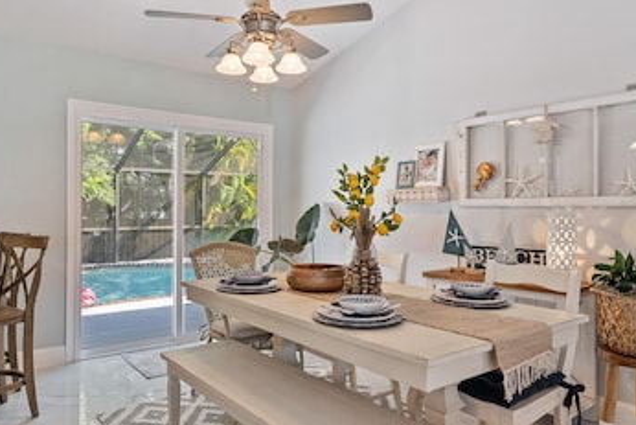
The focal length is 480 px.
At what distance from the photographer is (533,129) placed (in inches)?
124

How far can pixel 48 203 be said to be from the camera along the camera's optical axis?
3611mm

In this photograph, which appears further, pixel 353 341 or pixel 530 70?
pixel 530 70

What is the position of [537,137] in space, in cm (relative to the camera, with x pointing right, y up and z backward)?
(141, 49, -314)

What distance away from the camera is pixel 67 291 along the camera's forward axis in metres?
3.68

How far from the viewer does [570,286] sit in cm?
223

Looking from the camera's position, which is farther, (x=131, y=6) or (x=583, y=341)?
(x=131, y=6)

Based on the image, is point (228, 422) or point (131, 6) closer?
point (228, 422)

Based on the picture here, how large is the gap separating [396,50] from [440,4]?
51 cm

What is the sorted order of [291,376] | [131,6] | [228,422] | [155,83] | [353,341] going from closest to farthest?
[353,341] < [291,376] < [228,422] < [131,6] < [155,83]

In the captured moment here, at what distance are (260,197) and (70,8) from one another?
7.87ft

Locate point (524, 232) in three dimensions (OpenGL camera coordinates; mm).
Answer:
(1365, -129, -3244)

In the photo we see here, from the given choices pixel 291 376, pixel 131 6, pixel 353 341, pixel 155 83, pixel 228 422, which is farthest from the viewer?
pixel 155 83

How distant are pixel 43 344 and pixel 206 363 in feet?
6.72

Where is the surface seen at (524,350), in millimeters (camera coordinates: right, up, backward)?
(709, -473, -1696)

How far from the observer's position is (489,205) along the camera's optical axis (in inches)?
133

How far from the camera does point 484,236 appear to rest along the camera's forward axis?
11.3 ft

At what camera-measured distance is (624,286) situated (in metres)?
2.51

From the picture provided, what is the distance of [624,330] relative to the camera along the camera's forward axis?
2.47 m

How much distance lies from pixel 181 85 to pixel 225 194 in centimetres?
111

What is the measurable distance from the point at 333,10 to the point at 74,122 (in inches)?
96.3

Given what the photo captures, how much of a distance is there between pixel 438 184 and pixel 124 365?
2834 millimetres

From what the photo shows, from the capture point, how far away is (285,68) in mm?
2488
